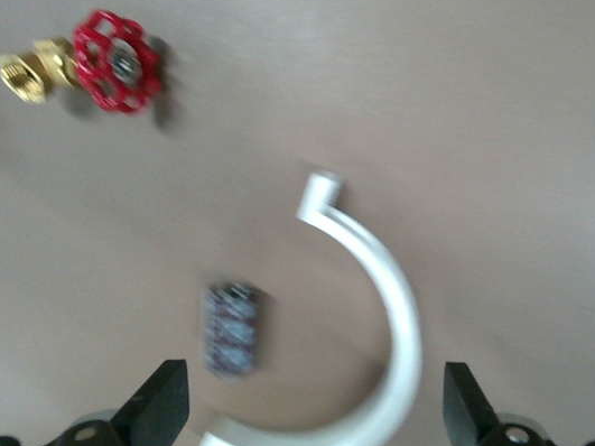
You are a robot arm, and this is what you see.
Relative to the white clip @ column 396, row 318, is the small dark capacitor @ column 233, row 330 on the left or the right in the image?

Left.

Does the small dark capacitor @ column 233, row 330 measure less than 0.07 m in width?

Yes.

